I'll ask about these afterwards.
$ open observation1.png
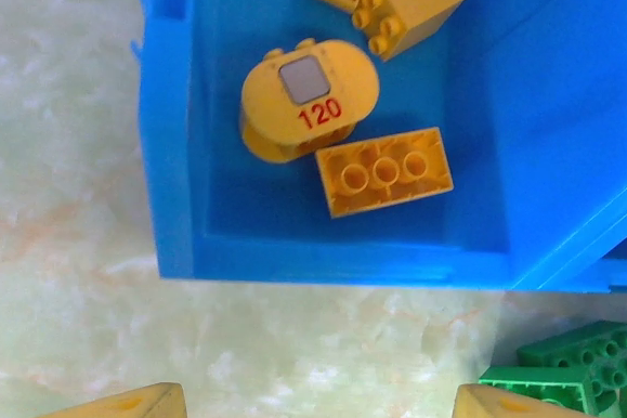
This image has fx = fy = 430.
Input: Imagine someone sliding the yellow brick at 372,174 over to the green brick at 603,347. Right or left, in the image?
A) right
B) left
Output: A)
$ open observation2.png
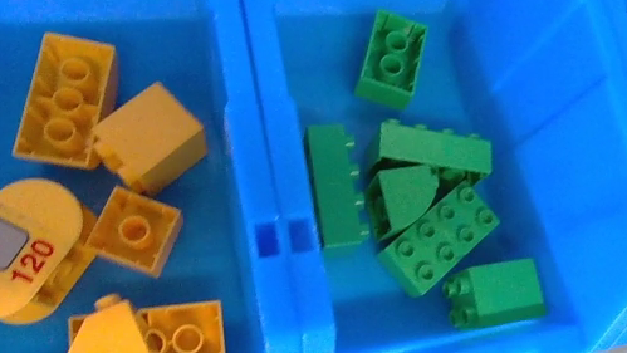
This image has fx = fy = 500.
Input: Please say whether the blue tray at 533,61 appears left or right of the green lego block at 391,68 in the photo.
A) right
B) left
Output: A)
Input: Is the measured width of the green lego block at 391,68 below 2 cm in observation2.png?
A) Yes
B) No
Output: B)
